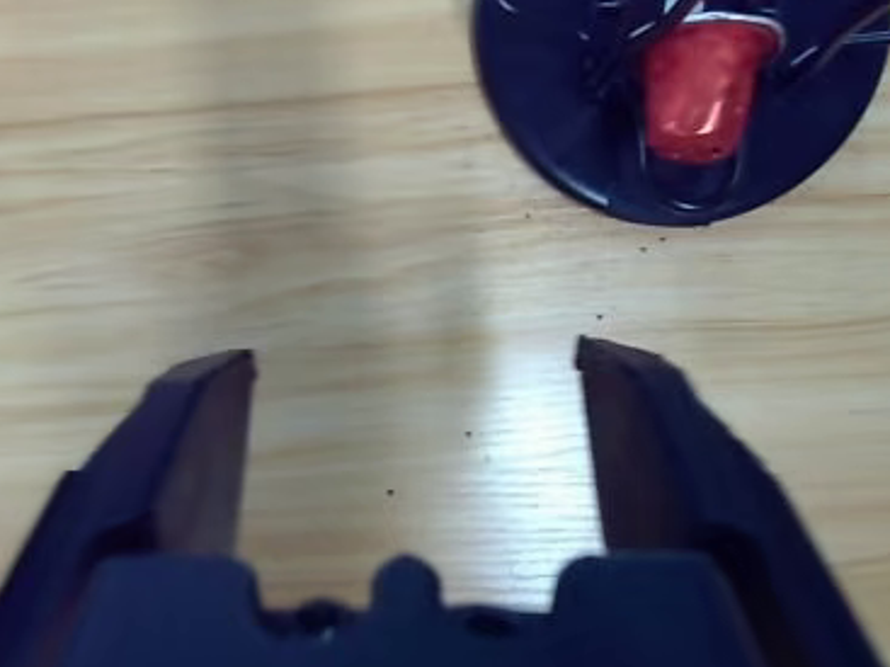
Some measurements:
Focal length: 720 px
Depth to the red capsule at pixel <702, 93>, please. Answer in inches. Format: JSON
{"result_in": 6.3}
